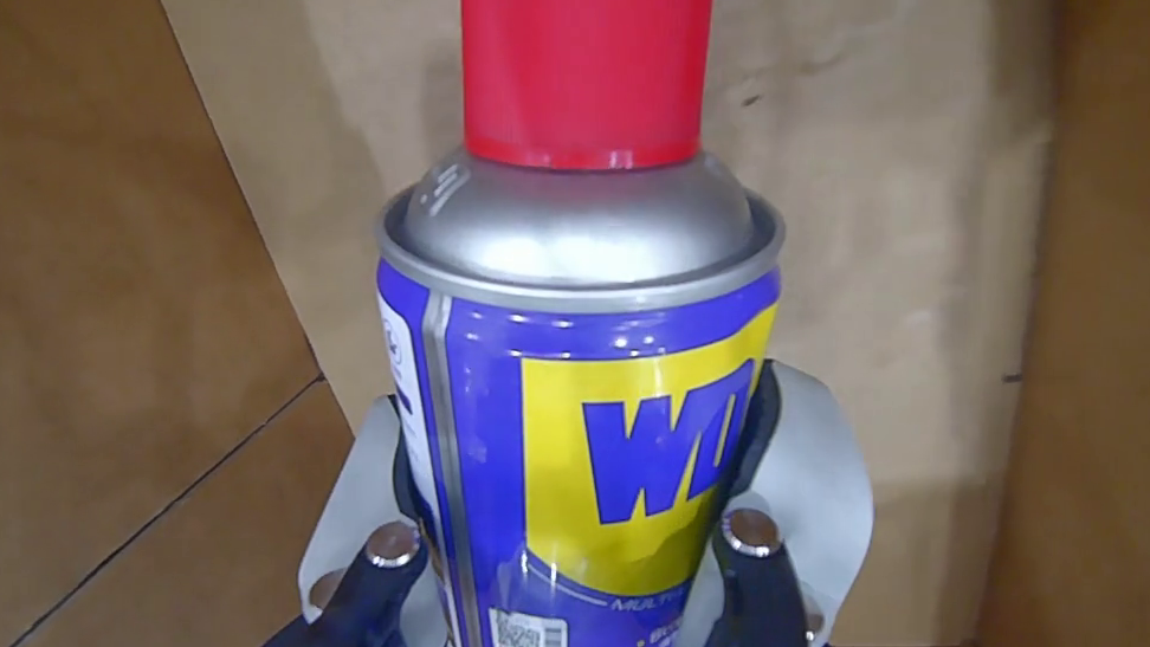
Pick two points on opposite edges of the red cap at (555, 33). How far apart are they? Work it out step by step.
Physical span: about 3.1 cm
Edge pixels: (463, 33), (708, 33)
Apparent span = 708 - 463 = 245 px
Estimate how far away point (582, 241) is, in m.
0.068
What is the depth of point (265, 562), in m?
0.169
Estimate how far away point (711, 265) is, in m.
0.071
